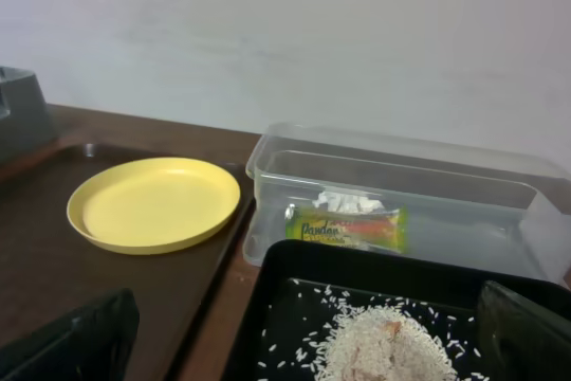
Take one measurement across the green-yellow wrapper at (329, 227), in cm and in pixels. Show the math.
Physical size ≈ 12.7 cm
Opposite edges: (286, 226), (404, 231)
Size in the image = √((404 − 286)² + (231 − 226)²) = 118 px
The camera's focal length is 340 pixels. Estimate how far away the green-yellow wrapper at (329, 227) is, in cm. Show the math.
Distance = focal length × physical size / size in the image = 340 × 12.7 / 118 = 36.6 cm
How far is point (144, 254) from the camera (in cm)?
32.8
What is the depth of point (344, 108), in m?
0.574
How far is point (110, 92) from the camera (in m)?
0.640
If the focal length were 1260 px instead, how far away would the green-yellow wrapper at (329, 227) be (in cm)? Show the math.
Distance = focal length × physical size / size in the image = 1260 × 12.7 / 118 = 135.6 cm
